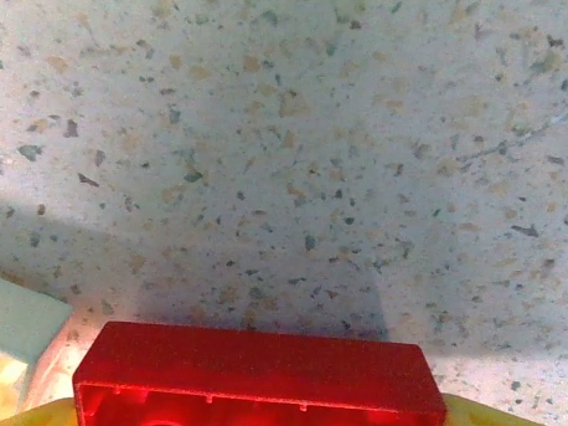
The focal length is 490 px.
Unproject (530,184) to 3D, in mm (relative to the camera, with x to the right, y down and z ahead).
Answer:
(46, -5, 94)

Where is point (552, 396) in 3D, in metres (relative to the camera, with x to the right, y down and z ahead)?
(0.060, 0.041, 0.111)

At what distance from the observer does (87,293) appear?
0.101 m

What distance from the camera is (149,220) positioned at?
0.312 feet

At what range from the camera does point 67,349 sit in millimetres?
106

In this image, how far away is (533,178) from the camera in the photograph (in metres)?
0.093

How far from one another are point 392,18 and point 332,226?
0.038 meters

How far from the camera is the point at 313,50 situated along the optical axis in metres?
0.085

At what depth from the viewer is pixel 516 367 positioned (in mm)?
108

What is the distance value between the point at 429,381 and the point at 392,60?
0.186 ft

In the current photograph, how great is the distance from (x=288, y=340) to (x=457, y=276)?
37mm

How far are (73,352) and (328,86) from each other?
7.9 cm

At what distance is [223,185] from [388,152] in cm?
3.1

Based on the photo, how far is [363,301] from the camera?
102 millimetres

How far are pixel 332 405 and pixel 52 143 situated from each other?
0.070m

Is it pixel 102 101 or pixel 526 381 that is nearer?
pixel 102 101

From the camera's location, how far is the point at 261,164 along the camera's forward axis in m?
0.092

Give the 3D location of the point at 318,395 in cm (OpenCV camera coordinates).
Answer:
(0.6, 3.1, 8.1)

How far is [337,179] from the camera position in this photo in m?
0.093
